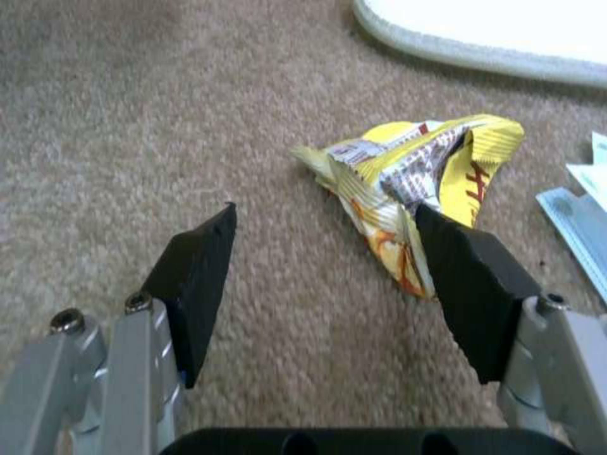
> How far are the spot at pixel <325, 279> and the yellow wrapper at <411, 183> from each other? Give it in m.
Roughly 0.046 metres in a straight line.
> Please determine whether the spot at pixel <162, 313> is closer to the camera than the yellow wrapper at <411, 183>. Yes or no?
Yes
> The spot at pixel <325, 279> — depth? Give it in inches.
I'd say 4.8 inches.
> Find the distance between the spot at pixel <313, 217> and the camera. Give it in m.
0.138 metres or so.
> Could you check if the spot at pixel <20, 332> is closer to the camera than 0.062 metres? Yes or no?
No
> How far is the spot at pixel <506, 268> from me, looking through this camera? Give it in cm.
8.3 centimetres.
